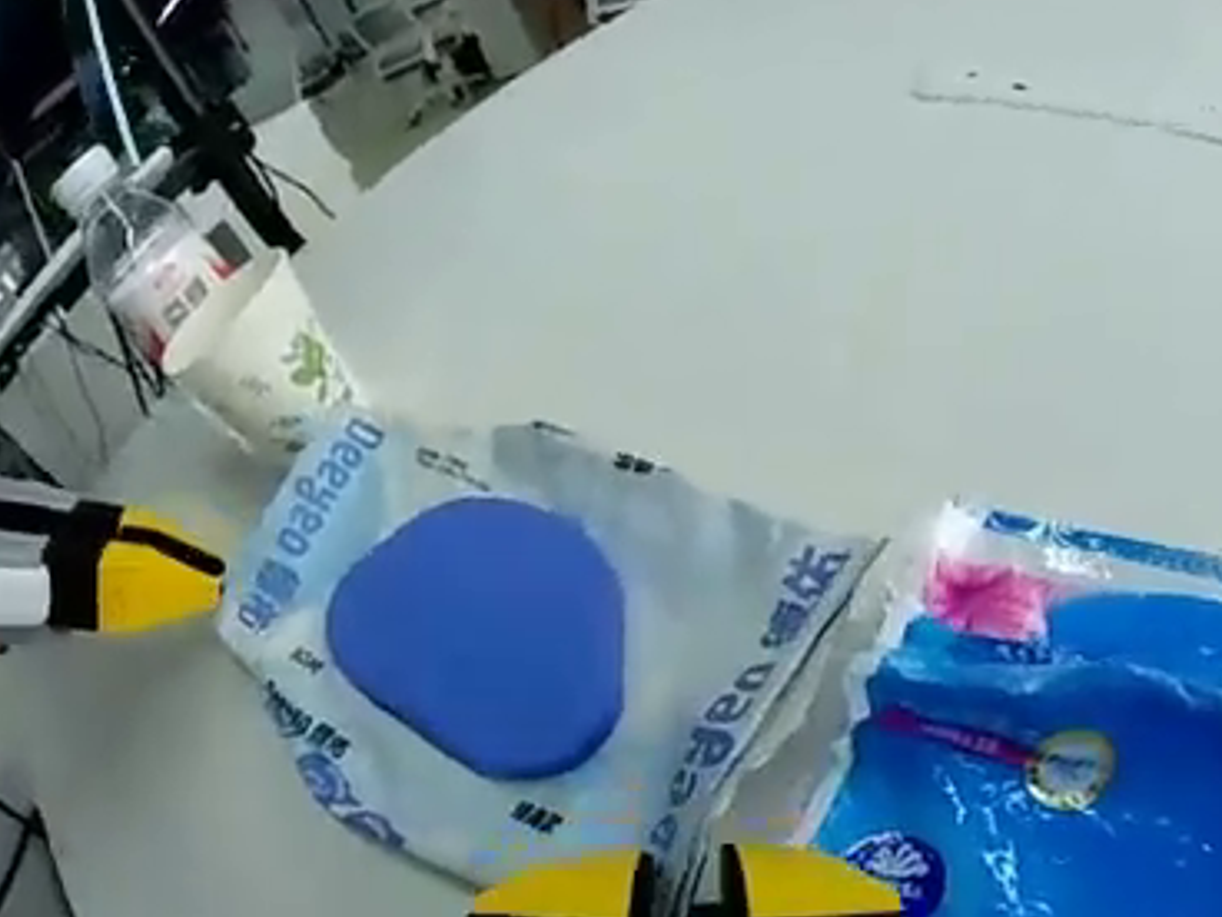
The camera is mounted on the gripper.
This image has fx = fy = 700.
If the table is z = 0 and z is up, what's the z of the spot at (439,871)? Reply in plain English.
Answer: Measured up from the table, the spot at (439,871) is at 0.0 centimeters.
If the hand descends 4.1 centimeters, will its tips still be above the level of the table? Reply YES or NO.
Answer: NO
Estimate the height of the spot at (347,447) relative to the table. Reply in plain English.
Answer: Measured up from the table, the spot at (347,447) is at 2.6 centimeters.
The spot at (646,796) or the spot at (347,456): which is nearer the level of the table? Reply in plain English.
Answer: Of the spot at (646,796) and the spot at (347,456), the spot at (646,796) is lower.
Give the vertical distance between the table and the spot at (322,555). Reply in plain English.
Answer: Relative to the table, the height of the spot at (322,555) is 1.6 centimeters.
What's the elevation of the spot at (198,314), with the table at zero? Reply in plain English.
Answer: Relative to the table, the height of the spot at (198,314) is 7.9 centimeters.
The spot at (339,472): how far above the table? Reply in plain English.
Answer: The spot at (339,472) is 2.4 centimeters above the table.
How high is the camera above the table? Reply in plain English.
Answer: The lens's height over the table is 15.2 centimeters.
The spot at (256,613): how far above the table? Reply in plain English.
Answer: The spot at (256,613) is 1.6 centimeters above the table.
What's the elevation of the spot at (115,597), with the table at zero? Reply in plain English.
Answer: Relative to the table, the height of the spot at (115,597) is 5.9 centimeters.
